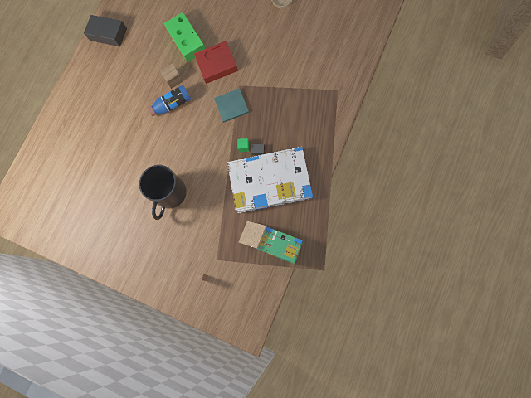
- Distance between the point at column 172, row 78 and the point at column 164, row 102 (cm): 7.9
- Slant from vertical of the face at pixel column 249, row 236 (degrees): 48
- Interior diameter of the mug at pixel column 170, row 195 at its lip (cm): 9.0
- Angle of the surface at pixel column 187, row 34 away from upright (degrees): 90
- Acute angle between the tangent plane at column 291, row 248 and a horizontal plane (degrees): 0
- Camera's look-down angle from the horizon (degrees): 76
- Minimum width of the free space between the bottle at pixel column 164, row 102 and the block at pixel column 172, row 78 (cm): 2.6
